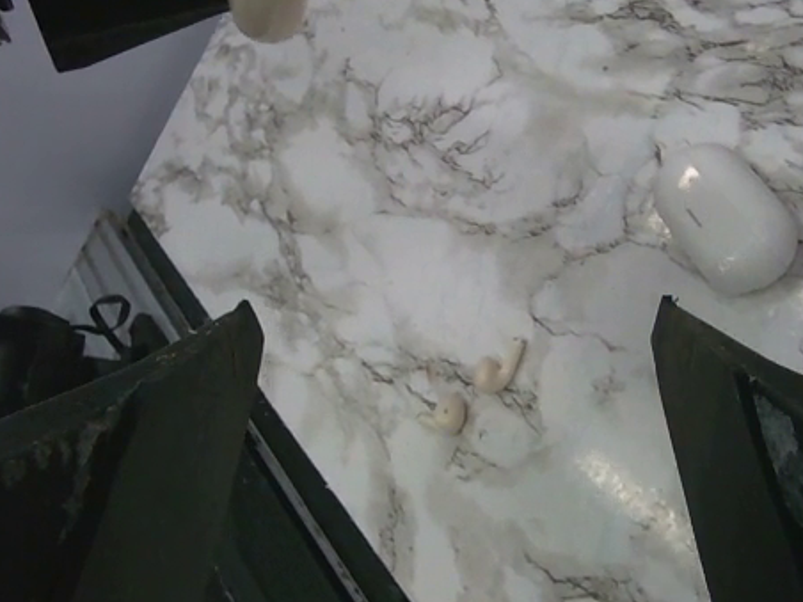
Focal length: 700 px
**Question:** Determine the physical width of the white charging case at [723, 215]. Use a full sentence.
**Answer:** To grasp the white charging case at [723, 215], the gripper must open about 4.0 cm.

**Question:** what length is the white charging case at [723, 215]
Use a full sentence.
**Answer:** The maximum extent of the white charging case at [723, 215] is roughly 6.8 cm.

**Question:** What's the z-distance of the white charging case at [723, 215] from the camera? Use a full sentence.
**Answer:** In camera coordinates, the white charging case at [723, 215] has a depth of 26.5 cm.

